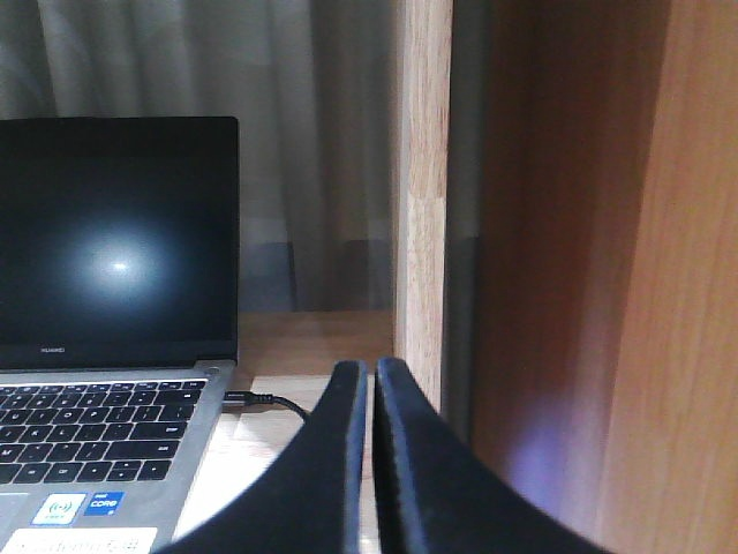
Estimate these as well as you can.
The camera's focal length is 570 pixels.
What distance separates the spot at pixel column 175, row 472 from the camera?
approx. 36.1 cm

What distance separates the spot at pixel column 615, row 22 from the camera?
approx. 36.2 cm

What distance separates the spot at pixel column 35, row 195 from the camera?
approx. 49.9 cm

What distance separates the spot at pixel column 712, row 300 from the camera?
approx. 27.7 cm

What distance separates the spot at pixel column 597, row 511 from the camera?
approx. 38.4 cm

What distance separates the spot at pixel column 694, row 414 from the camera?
approx. 28.6 cm

